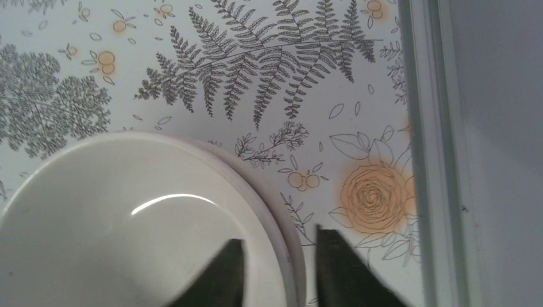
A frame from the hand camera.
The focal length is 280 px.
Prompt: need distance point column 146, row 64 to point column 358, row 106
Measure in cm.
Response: Around 14.1 cm

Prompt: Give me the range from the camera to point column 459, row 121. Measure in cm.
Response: Around 16.7 cm

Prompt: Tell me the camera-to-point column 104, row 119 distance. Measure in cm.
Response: Around 17.7 cm

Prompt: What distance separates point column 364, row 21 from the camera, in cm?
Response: Around 17.9 cm

